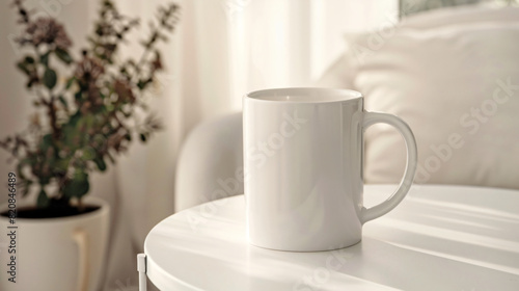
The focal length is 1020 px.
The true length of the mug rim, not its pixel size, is 8 cm.
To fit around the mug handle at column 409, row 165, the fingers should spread 4 cm.
